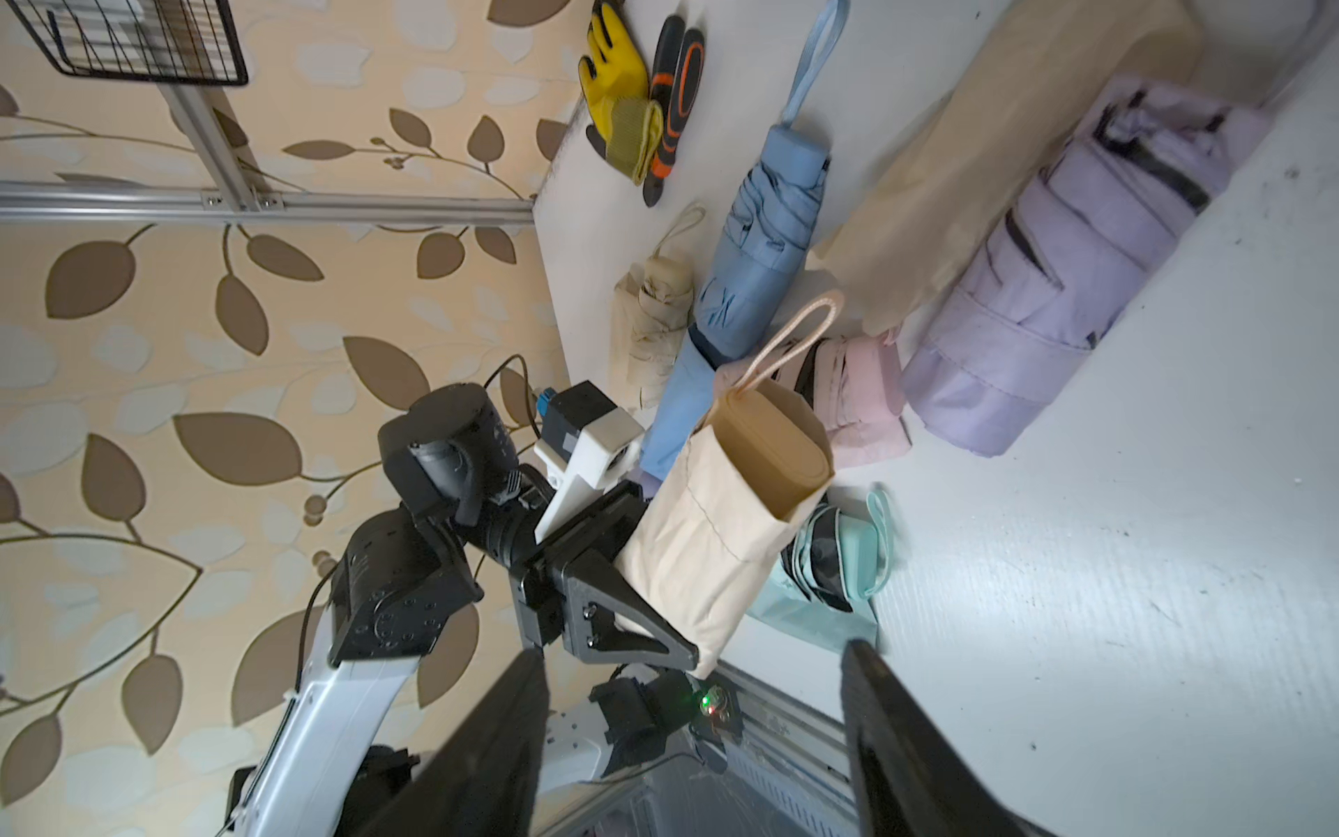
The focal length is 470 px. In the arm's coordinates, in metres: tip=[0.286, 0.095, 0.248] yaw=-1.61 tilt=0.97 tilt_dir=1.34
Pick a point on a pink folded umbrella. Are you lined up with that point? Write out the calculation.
Pink folded umbrella: at (855, 406)
Spot straight below the gripper: (1096, 431)
Error right in the picture ≈ -0.118 m
Error up in the picture ≈ -0.016 m, after correcting for the viewing angle (in raw pixels, the point is above the landing spot)
Picture right, in the arm's axes = (cos(yaw), sin(yaw)) = (cos(-1.61), sin(-1.61)) = (-0.039, -0.999)
Picture up, in the arm's axes = (-sin(yaw), cos(yaw)) = (0.999, -0.039)
Move = error right × picture right + error up × picture up = -0.118 × (-0.039, -0.999) + (-0.016) × (0.999, -0.039) = (-0.011, 0.119) m
Goal = tip + move = (0.286, 0.095) + (-0.011, 0.119) = (0.275, 0.214) m
Length of the move = √((-0.011)² + 0.119²) = 0.120 m
Lined up (within 0.02 m)? 0.120 ≥ 0.02, so no
